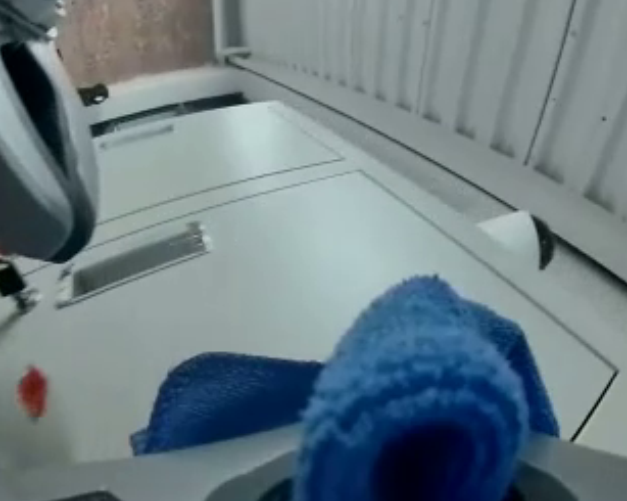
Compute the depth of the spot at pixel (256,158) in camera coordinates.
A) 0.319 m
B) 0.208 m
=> A
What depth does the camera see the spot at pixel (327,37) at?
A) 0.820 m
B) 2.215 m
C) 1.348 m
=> B
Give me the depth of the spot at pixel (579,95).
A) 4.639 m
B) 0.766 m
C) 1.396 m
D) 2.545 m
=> B
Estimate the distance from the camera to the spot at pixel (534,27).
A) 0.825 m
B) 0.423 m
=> A
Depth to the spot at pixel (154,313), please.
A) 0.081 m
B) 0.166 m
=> B
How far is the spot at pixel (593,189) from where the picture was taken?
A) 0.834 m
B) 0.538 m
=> A
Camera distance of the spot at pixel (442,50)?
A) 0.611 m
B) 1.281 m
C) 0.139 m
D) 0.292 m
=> B
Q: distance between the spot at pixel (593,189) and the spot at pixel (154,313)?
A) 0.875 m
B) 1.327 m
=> B
